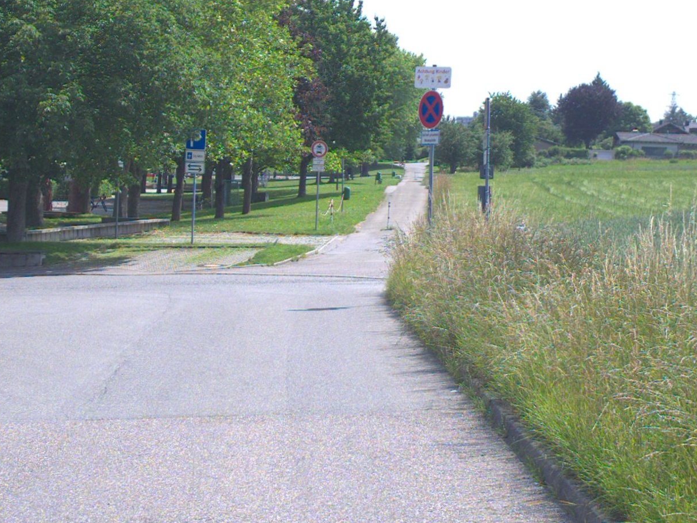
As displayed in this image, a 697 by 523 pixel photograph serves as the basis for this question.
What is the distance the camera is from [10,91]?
49.6 m

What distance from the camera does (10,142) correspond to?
50222 millimetres

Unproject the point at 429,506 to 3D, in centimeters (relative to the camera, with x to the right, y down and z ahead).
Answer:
(43, 130, 1054)

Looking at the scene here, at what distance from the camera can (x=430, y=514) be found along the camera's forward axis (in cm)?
1025

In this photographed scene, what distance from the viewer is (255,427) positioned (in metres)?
14.4

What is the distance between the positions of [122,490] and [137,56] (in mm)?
40691

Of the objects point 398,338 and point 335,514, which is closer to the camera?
point 335,514

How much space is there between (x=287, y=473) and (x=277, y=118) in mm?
61383

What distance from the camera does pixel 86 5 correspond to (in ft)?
166

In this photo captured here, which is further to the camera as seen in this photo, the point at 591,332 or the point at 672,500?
the point at 591,332

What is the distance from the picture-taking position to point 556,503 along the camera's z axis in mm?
10508

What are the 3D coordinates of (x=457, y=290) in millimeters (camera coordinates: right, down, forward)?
(1140, 306, 20581)

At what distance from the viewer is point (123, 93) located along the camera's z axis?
5225 cm

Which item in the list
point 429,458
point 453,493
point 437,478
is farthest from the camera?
point 429,458

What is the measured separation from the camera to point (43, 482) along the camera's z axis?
1149 centimetres

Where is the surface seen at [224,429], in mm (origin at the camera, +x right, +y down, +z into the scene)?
(-902, 1219, 14285)

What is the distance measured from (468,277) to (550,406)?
27.2ft

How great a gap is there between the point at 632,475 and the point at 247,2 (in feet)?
186

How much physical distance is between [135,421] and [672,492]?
6939 mm

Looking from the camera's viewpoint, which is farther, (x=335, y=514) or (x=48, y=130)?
(x=48, y=130)

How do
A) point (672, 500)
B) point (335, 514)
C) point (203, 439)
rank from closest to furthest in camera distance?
point (672, 500)
point (335, 514)
point (203, 439)

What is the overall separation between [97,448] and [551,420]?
315 centimetres

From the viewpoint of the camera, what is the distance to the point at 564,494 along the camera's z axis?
422 inches
